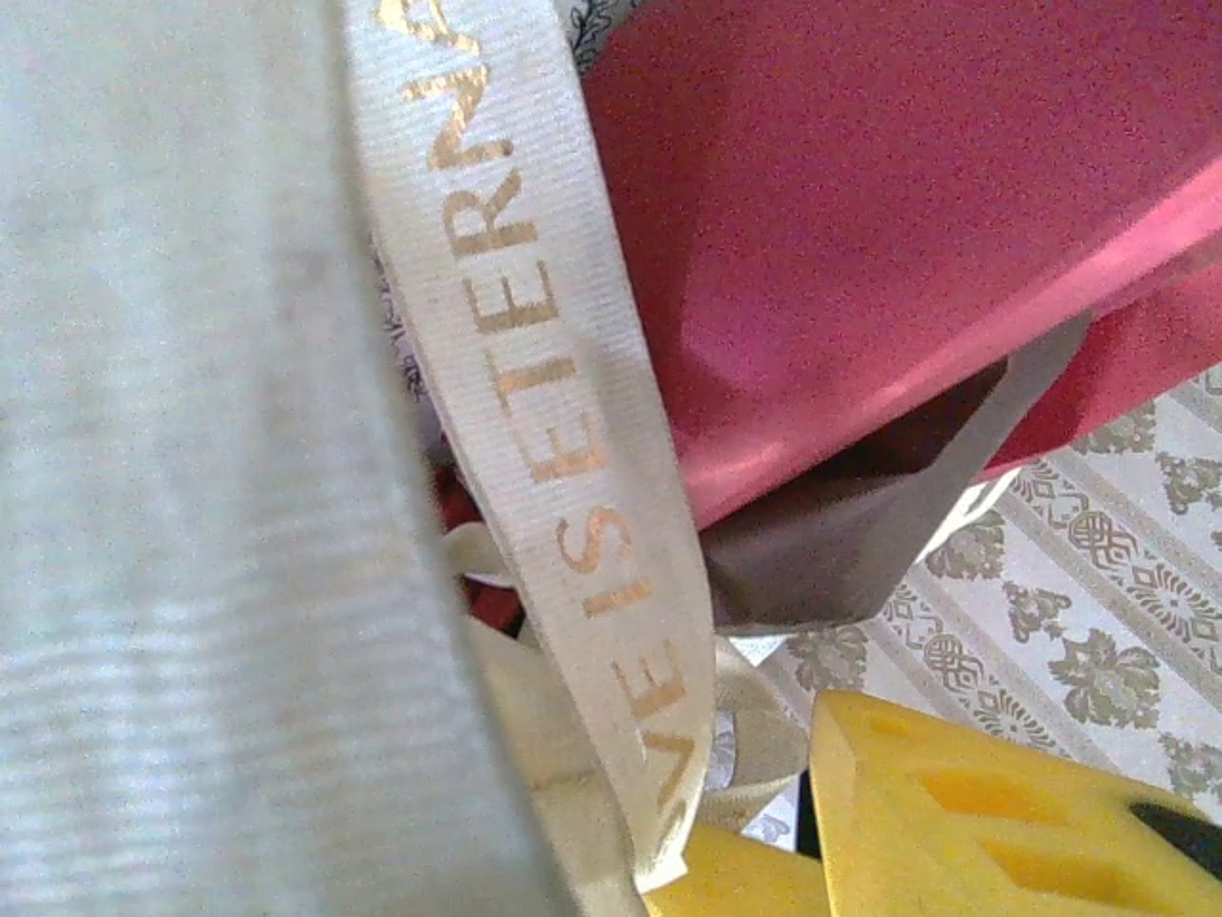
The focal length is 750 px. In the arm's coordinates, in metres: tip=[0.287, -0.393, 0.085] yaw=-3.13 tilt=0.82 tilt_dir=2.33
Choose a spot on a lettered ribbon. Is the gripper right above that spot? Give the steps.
Lettered ribbon: pixel (571, 438)
Where the gripper would land: (631, 732)
Error right in the image ≈ 0.008 m (measured in the arm's xy plane; from this camera angle, the point appears left of the landing spot)
Error up in the image ≈ 0.033 m
Image right, in the arm's axes = (cos(yaw), sin(yaw)) = (cos(-3.13), sin(-3.13)) = (-1.000, -0.012)
Image up, in the arm's axes = (-sin(yaw), cos(yaw)) = (0.012, -1.000)
Move = error right × image right + error up × image up = 0.008 × (-1.000, -0.012) + 0.033 × (0.012, -1.000) = (-0.008, -0.033) m
Goal = tip + move = (0.287, -0.393) + (-0.008, -0.033) = (0.279, -0.426) m
Length of the move = √((-0.008)² + (-0.033)²) = 0.034 m
Lined up (within 0.02 m)? 0.034 ≥ 0.02, so no
